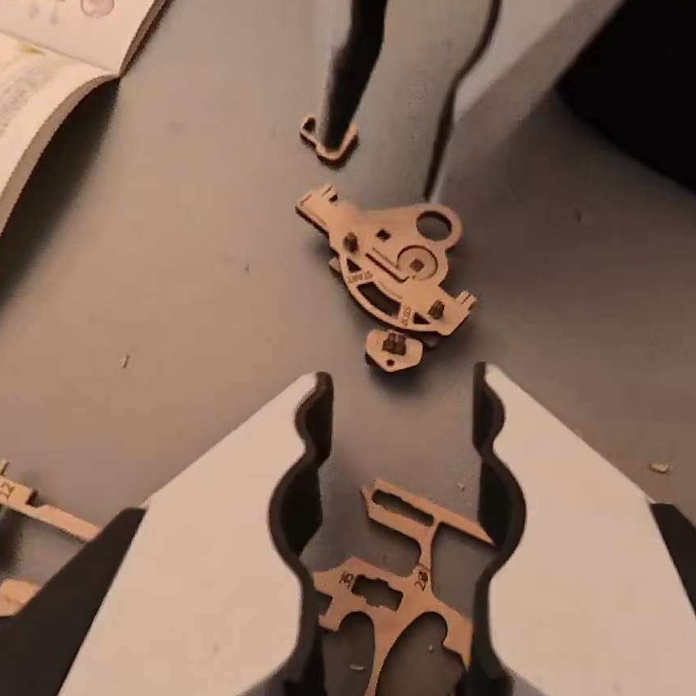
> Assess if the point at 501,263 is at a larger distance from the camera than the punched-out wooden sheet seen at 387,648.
Yes.
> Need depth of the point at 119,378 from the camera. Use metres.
0.178 m.
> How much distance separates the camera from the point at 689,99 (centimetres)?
19.2 cm.
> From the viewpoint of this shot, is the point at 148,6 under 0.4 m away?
Yes.
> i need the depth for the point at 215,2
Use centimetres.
22.9 cm.
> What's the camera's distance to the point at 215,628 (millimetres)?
74 mm.
